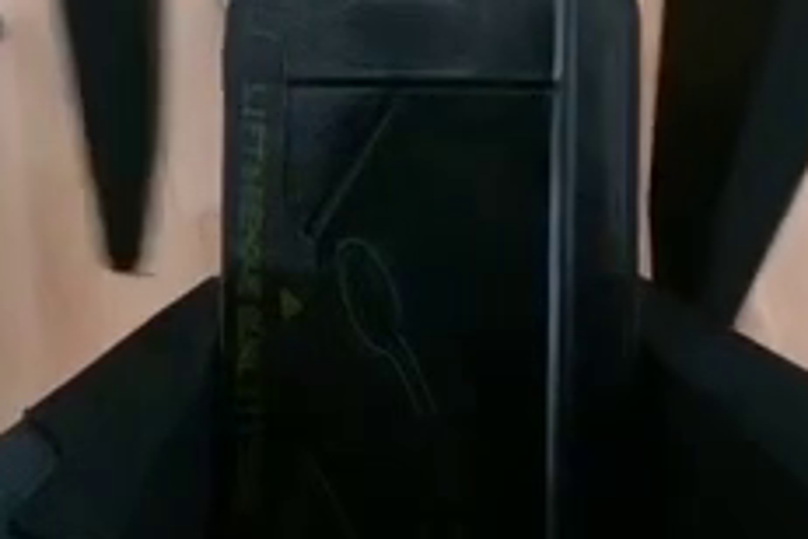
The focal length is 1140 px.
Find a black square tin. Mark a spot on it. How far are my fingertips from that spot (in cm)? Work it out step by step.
Where the fingertips would meet: at (421, 329), depth ≈ 11.0 cm
Black square tin: at (431, 313), depth ≈ 8.3 cm
Forward = object depth - fingertip depth = 8.3 - 11.0 = -2.7 cm
Right of the fingertips ≈ -0.2 cm
Down from the fingertips ≈ -0.6 cm
Straight-line distance = sqrt(forward^2 + right^2 + down^2) = sqrt((-2.7)^2 + (-0.2)^2 + (-0.6)^2) = 2.8 cm
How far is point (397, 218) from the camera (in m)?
0.084
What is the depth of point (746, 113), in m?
0.113
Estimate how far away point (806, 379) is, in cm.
8.2
